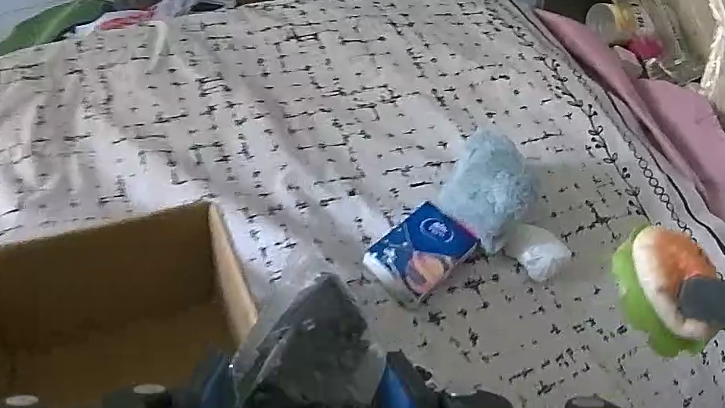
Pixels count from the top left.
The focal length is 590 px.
> Imagine arms parked at each side of the frame. Which arm, right or left, would need to stretch more to reach the cardboard box at (77,317)?
right
> Pulling the fluffy blue plush to centre it in the picture: is the leading edge its right or left side?
left
> If an object sitting exactly at the photo's centre swapped places with the fluffy blue plush, which way would that object move, left or right?
right
> Would the cardboard box at (77,317) get closer to the centre if the camera's view shifted right?
no
